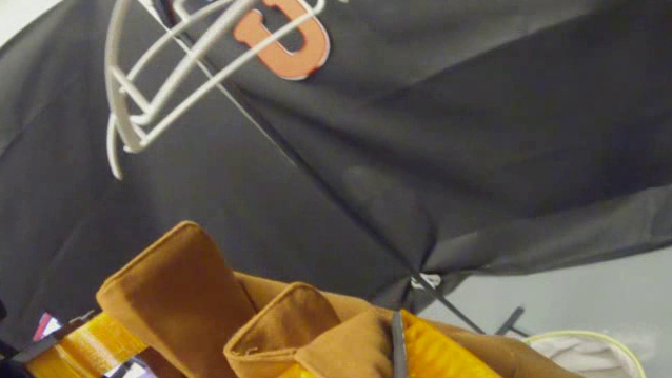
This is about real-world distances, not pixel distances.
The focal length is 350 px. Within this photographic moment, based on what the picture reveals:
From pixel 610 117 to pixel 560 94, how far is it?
0.146 m

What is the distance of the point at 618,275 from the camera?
2.712 ft

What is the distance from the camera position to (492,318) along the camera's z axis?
1.047m

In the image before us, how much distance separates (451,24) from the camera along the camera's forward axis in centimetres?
62.1

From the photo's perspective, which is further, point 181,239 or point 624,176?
point 624,176

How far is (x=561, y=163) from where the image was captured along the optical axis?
2.416ft

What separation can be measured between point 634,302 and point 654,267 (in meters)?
0.166

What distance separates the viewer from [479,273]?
4.025 ft

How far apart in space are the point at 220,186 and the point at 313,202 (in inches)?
11.12

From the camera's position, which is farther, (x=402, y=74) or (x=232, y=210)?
(x=232, y=210)

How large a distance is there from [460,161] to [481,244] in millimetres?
423

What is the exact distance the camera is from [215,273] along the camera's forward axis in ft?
0.506

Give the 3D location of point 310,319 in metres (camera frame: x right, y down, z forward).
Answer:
(-0.014, 0.069, 0.149)

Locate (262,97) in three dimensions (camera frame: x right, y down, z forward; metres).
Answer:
(-0.235, -0.322, 1.012)

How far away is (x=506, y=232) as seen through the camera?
1024mm

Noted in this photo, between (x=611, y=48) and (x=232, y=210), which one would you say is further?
(x=232, y=210)

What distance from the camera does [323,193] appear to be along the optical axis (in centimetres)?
93.7

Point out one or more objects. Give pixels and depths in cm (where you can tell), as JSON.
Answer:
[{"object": "clothes", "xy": [197, 301], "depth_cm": 14.5}, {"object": "hamper", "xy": [608, 359]}]
